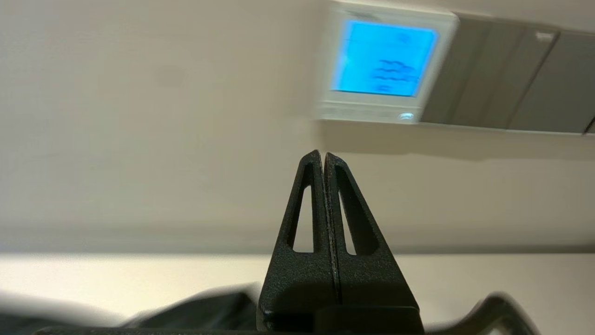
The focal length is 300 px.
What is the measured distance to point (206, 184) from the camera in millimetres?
298

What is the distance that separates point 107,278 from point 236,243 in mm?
132

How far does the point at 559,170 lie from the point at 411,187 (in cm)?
16.6

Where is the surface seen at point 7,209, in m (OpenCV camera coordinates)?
(-0.288, 0.038, 0.297)

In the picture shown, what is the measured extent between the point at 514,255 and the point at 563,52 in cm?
26.1

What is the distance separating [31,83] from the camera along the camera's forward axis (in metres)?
0.223

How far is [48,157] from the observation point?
0.866ft

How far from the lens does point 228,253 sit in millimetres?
341

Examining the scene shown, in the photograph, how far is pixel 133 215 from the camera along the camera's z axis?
1.037 feet

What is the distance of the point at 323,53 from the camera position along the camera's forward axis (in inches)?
8.77

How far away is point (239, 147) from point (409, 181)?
18.1 centimetres

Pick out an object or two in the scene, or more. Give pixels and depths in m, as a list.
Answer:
- panel (386, 64): 0.224 m

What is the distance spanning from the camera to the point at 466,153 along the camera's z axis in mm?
303

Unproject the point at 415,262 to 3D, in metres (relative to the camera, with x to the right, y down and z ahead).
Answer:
(0.139, 0.107, 0.354)

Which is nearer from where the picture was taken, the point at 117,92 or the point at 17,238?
the point at 117,92

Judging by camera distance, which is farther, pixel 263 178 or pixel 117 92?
pixel 263 178

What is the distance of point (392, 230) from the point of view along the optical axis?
369mm
